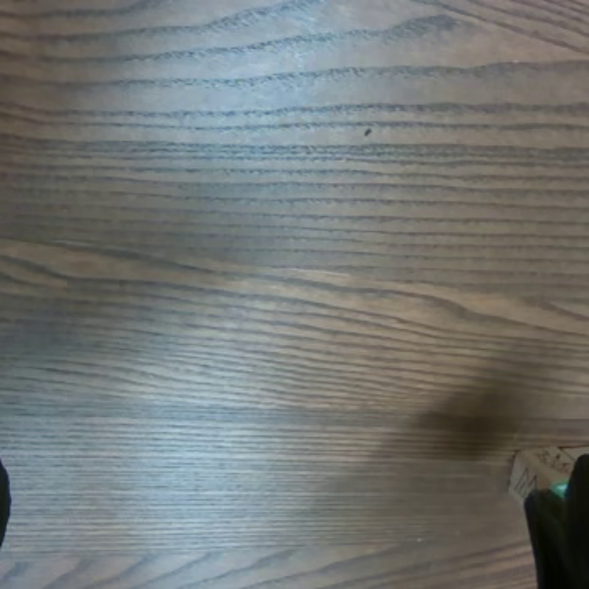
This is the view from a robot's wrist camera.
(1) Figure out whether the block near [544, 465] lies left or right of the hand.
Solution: right
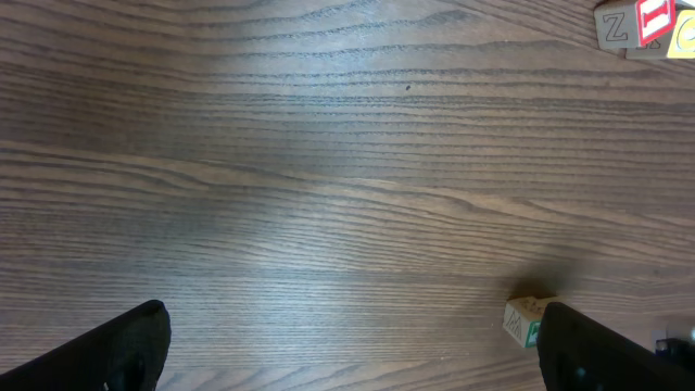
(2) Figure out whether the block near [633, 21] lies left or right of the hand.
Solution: right
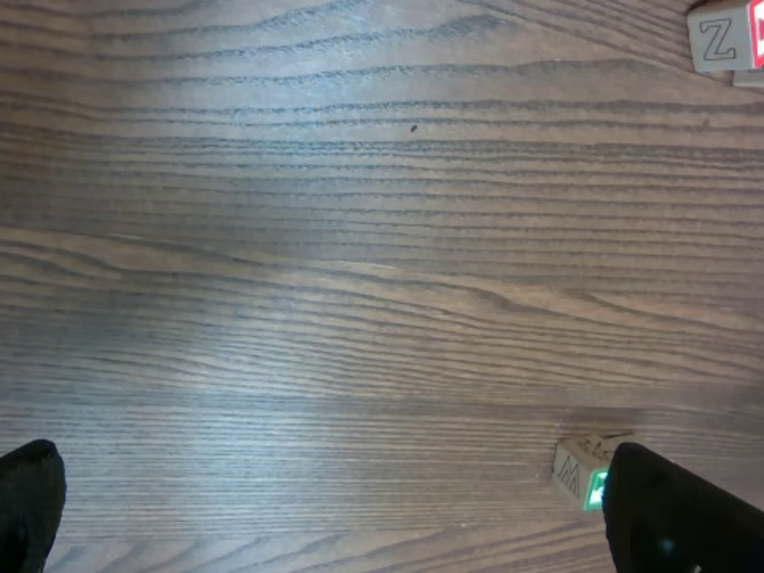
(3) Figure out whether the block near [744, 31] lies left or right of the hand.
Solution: right
